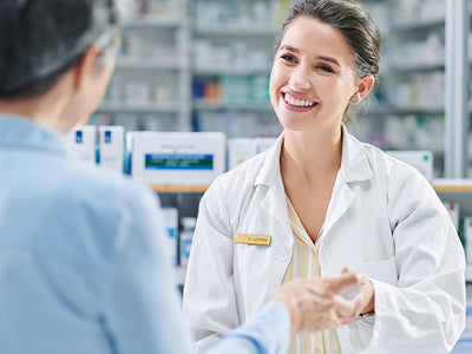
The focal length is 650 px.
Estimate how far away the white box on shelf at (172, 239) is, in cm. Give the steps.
Endpoints: (168, 207), (176, 265)
Actual size ≈ 26.3 cm
Apparent size = sqrt((176 - 168)^2 + (265 - 207)^2) = 59 px
Distance = focal length * actual size / apparent size = 650 * 26.3 / 59 = 289.7 cm
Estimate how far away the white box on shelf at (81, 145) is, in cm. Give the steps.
Endpoints: (86, 125), (86, 162)
Actual size ≈ 16.0 cm
Apparent size = 162 - 125 = 37 px
Distance = focal length * actual size / apparent size = 650 * 16.0 / 37 = 281.1 cm
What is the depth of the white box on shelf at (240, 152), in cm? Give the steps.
Endpoints: (231, 138), (231, 169)
Actual size ≈ 13.7 cm
Apparent size = 169 - 138 = 31 px
Distance = focal length * actual size / apparent size = 650 * 13.7 / 31 = 287.3 cm
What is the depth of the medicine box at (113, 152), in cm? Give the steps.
Endpoints: (119, 125), (119, 173)
Actual size ≈ 20.5 cm
Apparent size = 173 - 125 = 48 px
Distance = focal length * actual size / apparent size = 650 * 20.5 / 48 = 277.6 cm
